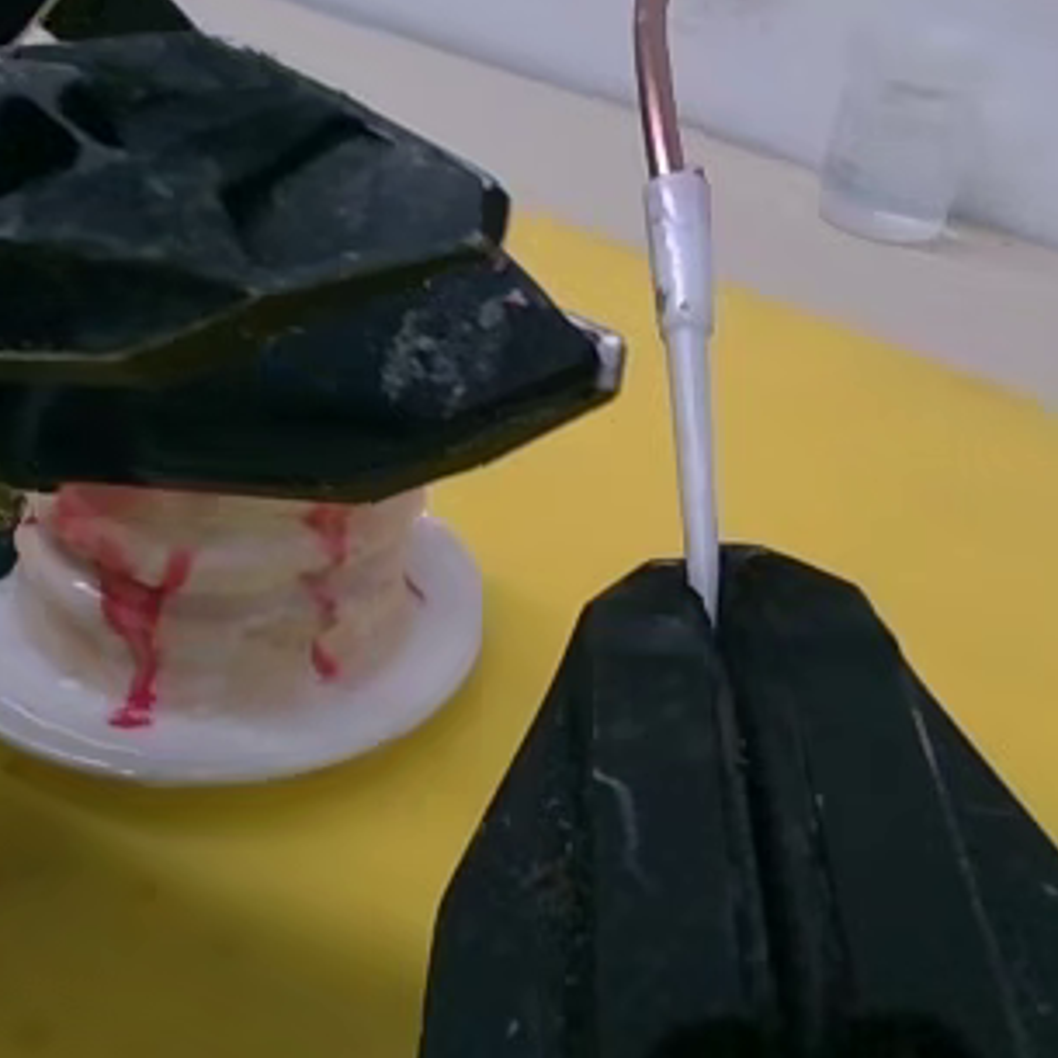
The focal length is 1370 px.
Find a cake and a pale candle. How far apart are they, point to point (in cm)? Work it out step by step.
Cake: pixel (230, 601), depth ≈ 25.4 cm
Pale candle: pixel (688, 268), depth ≈ 10.3 cm
Difference in the image plane ≈ 8.5 cm
Depth difference = 25.4 − 10.3 = 15.1 cm
Distance = √(difference in the image plane² + depth difference²) = √(8.5² + 15.1²) = 17.3 cm
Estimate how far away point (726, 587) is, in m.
0.09
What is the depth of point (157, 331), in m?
0.10
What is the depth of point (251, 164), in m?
0.10
